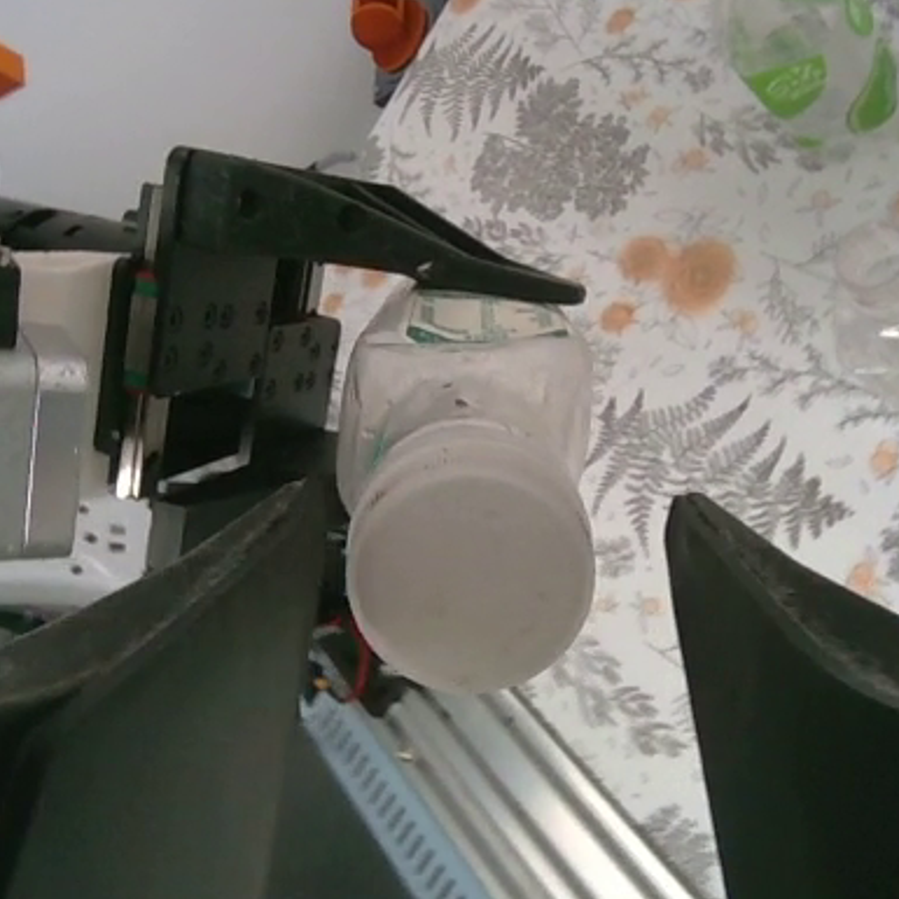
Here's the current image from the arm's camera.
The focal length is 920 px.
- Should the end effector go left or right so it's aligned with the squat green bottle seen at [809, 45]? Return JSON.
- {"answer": "right"}
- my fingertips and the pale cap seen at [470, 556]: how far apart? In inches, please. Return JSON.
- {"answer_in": 0.4}
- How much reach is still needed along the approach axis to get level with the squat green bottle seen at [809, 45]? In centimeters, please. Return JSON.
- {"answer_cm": 29.9}
